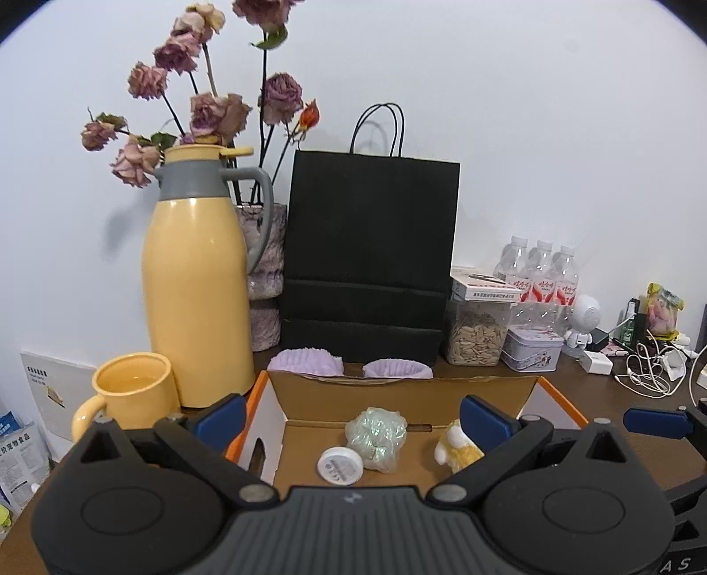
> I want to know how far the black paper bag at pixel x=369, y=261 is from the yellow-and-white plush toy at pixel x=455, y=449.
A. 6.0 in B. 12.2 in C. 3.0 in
B.
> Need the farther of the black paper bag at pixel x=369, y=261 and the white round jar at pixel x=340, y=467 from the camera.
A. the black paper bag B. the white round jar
A.
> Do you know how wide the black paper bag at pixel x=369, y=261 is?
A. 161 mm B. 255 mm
B.
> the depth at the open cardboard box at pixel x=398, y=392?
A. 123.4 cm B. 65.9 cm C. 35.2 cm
C.
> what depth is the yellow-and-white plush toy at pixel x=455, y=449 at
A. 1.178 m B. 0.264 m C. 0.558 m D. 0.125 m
B.
